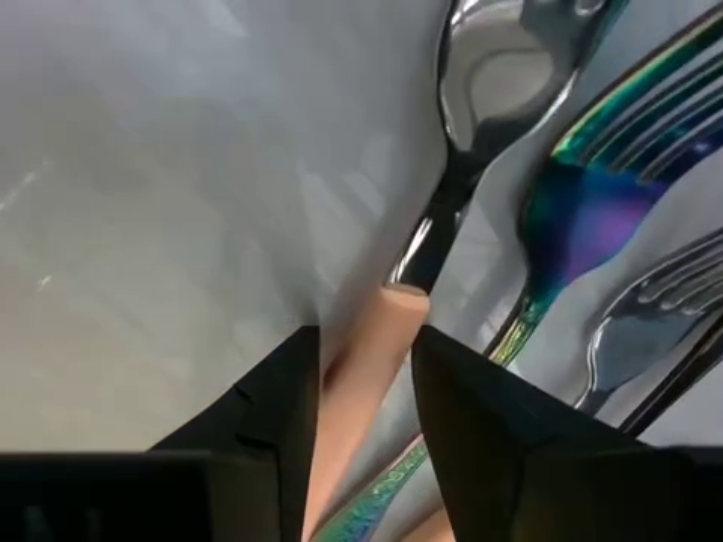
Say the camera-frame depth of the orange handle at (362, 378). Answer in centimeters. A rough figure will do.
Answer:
11 cm
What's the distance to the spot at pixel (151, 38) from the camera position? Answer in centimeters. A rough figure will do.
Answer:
7 cm
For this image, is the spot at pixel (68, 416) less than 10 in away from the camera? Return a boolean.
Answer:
true
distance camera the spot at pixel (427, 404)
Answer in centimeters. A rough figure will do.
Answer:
10 cm
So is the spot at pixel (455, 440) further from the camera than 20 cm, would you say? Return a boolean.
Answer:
false
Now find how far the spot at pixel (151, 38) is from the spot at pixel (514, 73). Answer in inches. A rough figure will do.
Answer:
2 in
